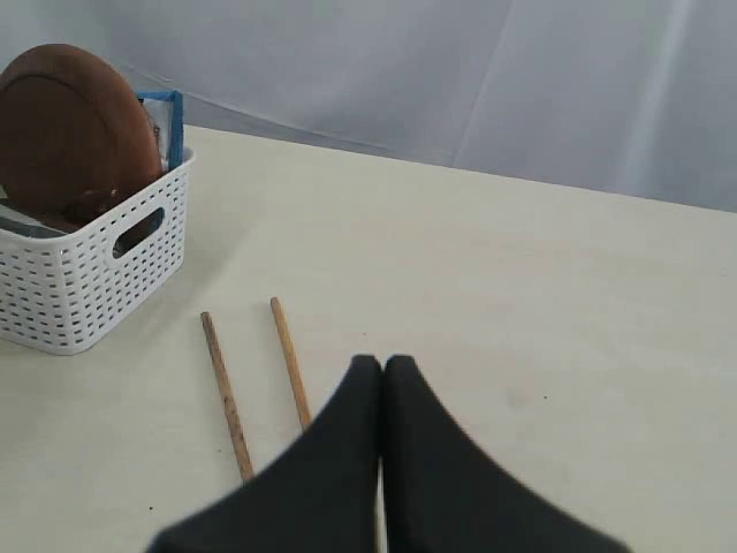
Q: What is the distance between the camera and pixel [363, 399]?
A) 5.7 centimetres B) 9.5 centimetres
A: B
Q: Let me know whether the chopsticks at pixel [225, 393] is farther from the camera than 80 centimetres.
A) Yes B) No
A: B
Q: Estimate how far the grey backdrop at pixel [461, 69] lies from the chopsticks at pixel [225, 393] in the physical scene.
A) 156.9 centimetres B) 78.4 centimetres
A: B
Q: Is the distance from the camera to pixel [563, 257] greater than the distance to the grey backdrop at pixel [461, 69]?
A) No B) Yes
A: A
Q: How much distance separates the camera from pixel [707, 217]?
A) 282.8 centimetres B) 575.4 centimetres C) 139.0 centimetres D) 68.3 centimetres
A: D
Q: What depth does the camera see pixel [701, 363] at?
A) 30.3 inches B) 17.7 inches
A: B
